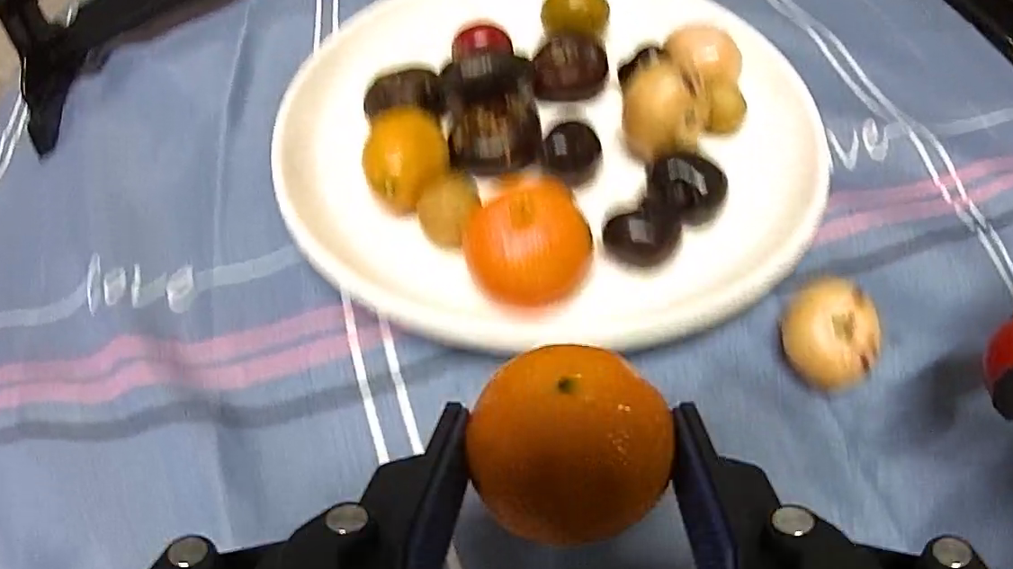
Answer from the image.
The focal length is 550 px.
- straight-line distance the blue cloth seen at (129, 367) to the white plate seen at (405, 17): 234 mm
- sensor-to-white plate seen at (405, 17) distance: 283 mm
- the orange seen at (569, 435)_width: 41 mm
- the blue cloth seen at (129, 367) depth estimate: 179 mm
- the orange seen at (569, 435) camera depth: 99 mm
